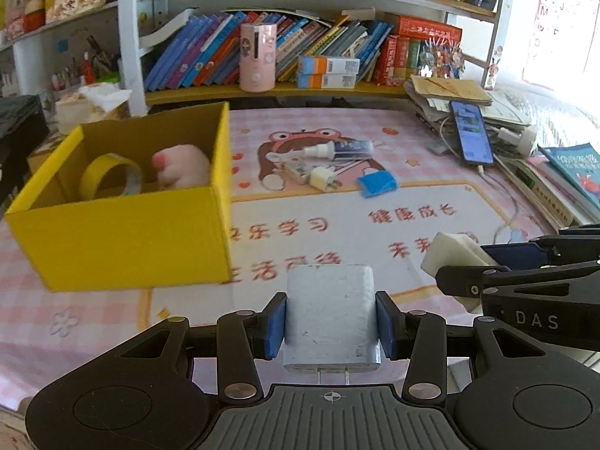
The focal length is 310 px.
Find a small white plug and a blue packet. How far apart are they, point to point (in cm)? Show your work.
Small white plug: at (322, 181), depth: about 44.2 cm
Blue packet: at (377, 185), depth: about 46.4 cm
Gap in the image plane: about 8.1 cm
Depth gap = 46.4 - 44.2 = 2.2 cm
Straight-line distance = sqrt(gap in the image plane^2 + depth gap^2) = sqrt(8.1^2 + 2.2^2) = 8.4 cm
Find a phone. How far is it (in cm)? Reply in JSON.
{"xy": [472, 135], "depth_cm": 58.0}
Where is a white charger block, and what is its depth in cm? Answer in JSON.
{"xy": [331, 312], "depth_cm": 13.3}
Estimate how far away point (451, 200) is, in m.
0.474
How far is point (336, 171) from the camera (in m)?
0.502
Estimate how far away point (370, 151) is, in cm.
52.6
